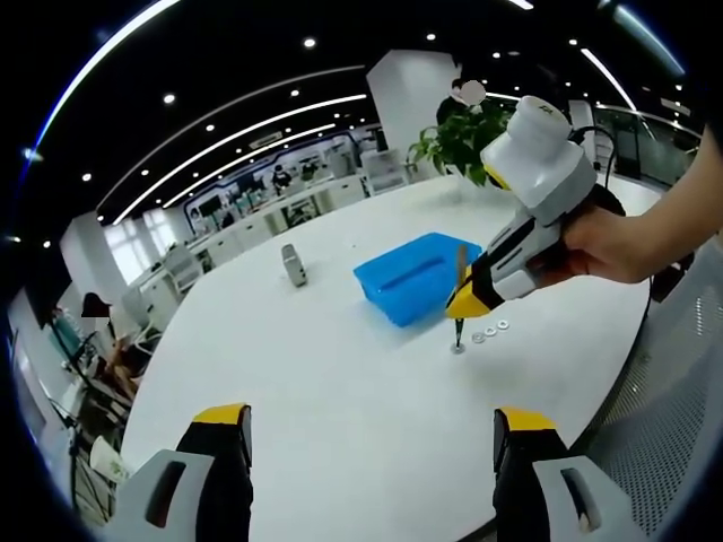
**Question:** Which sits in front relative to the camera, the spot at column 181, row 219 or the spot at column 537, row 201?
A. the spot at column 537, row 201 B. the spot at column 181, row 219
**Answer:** A.

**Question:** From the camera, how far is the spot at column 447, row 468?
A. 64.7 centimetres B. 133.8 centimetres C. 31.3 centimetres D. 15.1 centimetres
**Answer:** D.

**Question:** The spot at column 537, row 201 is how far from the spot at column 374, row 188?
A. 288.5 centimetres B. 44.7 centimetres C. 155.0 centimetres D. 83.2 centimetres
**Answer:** A.

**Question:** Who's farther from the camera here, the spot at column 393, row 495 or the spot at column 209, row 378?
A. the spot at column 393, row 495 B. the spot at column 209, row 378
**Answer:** B.

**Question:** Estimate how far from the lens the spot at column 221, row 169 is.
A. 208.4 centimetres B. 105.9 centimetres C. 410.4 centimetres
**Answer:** C.

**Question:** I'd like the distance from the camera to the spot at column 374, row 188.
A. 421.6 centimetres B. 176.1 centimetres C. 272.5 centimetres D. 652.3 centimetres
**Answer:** C.

